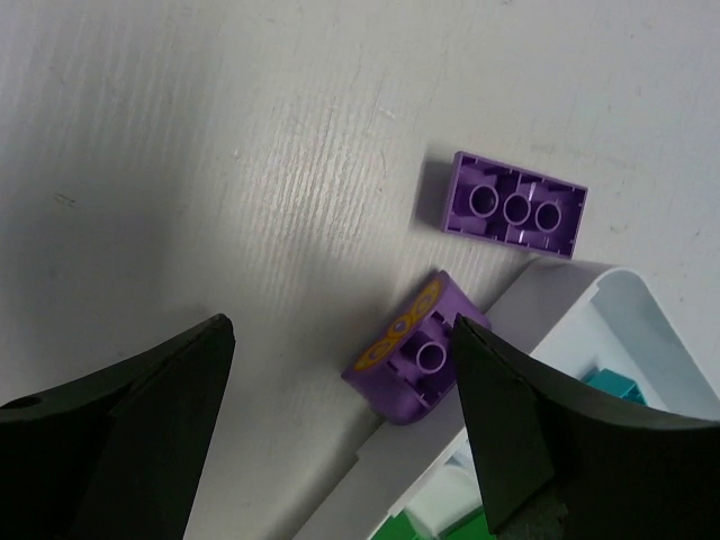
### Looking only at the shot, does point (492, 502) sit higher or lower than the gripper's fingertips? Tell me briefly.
In the shot, point (492, 502) appears lower than the gripper's fingertips.

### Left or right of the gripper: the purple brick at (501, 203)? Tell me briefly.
I'd say right.

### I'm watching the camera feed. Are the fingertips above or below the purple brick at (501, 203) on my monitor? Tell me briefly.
In the frame, the fingertips are below the purple brick at (501, 203).

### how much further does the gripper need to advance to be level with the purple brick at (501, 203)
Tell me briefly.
It's 54 mm.

